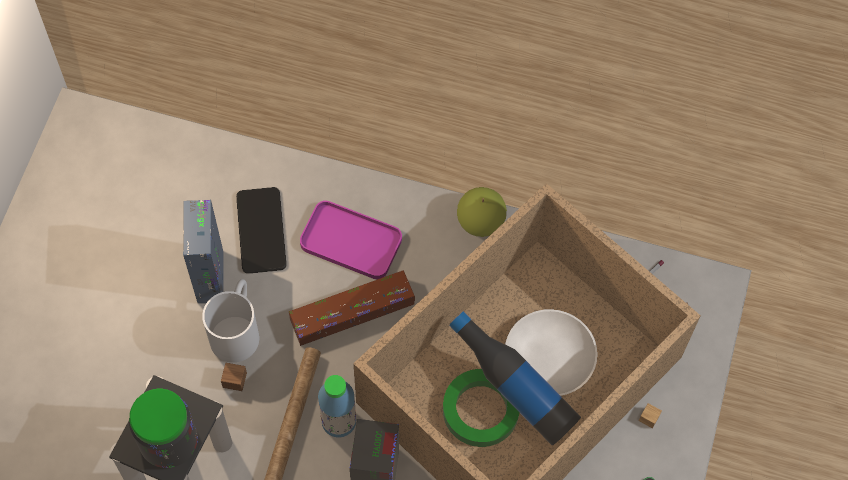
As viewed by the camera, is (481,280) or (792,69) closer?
(481,280)

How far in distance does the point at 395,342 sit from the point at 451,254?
26.4 centimetres

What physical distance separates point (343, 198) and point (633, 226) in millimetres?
977

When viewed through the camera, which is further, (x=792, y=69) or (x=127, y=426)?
(x=792, y=69)

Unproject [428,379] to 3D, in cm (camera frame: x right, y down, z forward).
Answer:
(0.7, 21.0, 240.2)

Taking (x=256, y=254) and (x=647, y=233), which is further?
(x=647, y=233)

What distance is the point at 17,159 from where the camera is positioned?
249.9 centimetres

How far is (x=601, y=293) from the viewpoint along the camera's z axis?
2.453 metres

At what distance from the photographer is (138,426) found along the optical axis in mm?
2092

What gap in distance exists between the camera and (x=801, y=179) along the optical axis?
337.9 cm

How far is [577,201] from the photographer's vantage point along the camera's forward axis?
3349 mm

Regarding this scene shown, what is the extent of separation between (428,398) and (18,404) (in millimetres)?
613

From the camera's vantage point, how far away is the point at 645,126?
342.7 centimetres

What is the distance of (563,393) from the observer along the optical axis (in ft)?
7.754

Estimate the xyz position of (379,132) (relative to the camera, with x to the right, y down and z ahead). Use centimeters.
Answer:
(-9.5, -23.0, 341.2)

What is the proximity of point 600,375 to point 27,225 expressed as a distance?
924 millimetres

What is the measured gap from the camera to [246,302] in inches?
92.92
